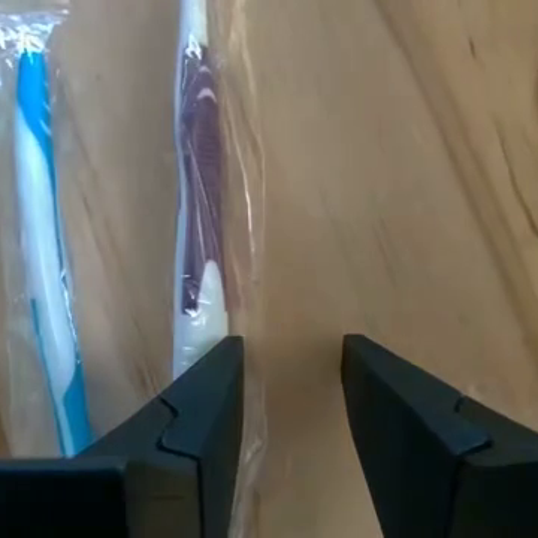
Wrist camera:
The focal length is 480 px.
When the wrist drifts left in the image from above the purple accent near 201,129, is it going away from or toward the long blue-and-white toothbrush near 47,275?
toward
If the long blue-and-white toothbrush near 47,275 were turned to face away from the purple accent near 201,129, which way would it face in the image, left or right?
left
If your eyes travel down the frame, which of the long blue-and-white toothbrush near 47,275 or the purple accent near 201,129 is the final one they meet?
the long blue-and-white toothbrush
